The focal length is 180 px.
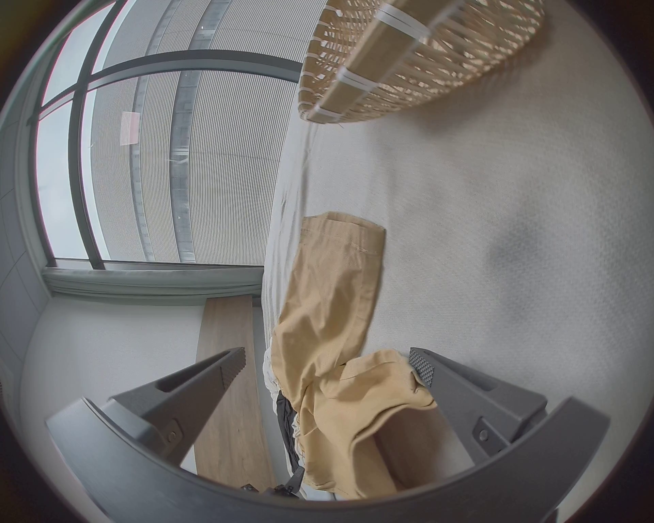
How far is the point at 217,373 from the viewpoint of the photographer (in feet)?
0.198

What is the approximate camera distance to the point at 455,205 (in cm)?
8.6

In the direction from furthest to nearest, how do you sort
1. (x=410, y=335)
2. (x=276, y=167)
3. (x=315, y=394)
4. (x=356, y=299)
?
(x=276, y=167)
(x=315, y=394)
(x=356, y=299)
(x=410, y=335)

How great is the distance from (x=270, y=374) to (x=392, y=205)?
24.28 inches

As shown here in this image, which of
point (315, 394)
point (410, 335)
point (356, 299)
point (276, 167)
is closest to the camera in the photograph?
point (410, 335)

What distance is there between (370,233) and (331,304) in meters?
0.090

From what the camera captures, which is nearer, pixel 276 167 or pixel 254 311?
pixel 276 167

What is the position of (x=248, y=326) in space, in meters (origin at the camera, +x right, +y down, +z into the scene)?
(-0.555, 0.460, 1.163)

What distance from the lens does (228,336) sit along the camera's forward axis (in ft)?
3.481

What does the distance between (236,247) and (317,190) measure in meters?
1.134

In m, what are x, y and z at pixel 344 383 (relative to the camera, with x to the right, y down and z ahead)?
(0.019, 0.125, 0.159)

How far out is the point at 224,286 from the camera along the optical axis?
123.5 cm

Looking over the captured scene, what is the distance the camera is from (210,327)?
107.4 cm

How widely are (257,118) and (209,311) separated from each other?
1358 millimetres

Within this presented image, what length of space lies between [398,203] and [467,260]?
7.0cm

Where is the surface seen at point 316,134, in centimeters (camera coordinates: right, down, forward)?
(-2.0, -26.2, 31.3)

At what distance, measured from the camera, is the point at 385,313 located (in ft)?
0.483

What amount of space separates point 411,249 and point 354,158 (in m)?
0.135

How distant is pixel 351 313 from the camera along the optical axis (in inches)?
7.03

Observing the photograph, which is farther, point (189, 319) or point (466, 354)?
point (189, 319)

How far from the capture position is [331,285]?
196mm

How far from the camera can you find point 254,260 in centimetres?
131.9

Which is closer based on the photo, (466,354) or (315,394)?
(466,354)
